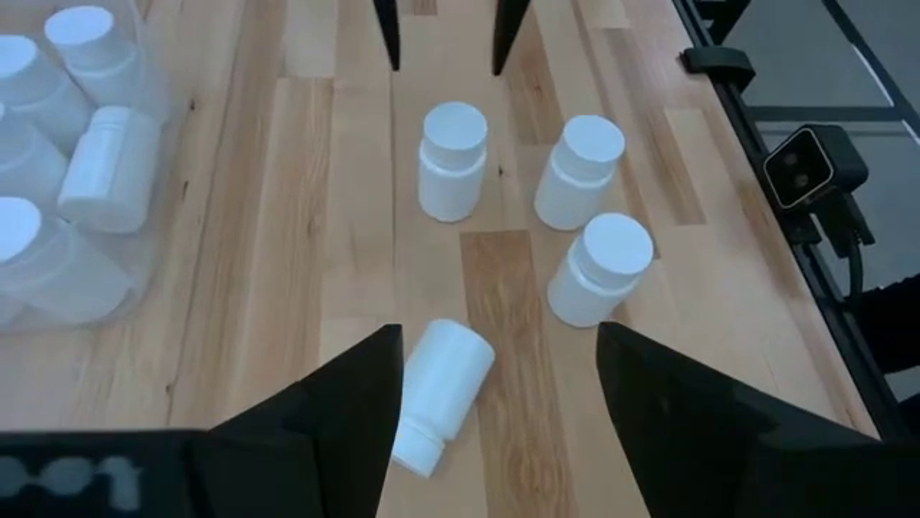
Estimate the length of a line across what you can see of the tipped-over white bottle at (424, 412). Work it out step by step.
True span ~ 7.1 cm
Opposite edges: (399, 464), (466, 327)
Span in the image = sqrt((466 - 399)**2 + (464 - 327)**2) = 153 px
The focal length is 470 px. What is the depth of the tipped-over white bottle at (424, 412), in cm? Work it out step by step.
Distance = focal length * true span / span in the image = 470 * 7.1 / 153 = 21.8 cm
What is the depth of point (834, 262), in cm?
31.3
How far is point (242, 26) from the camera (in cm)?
38.6
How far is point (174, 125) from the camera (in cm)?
33.2
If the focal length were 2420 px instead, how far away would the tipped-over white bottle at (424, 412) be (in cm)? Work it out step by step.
Distance = focal length * true span / span in the image = 2420 * 7.1 / 153 = 112.3 cm
